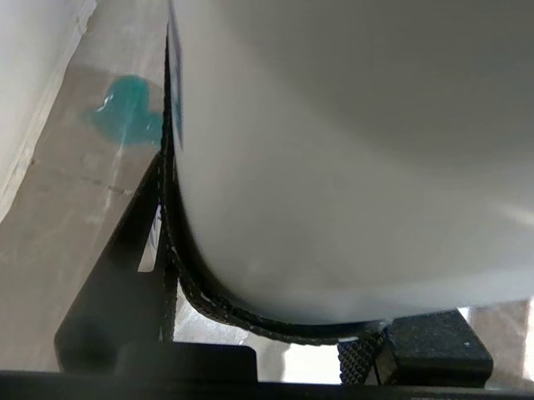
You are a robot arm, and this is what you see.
How much is the width of the teal puddle? A rough figure will do.
38mm.
Compute the depth of the teal puddle in camera coordinates. A rough figure will do.
256mm.
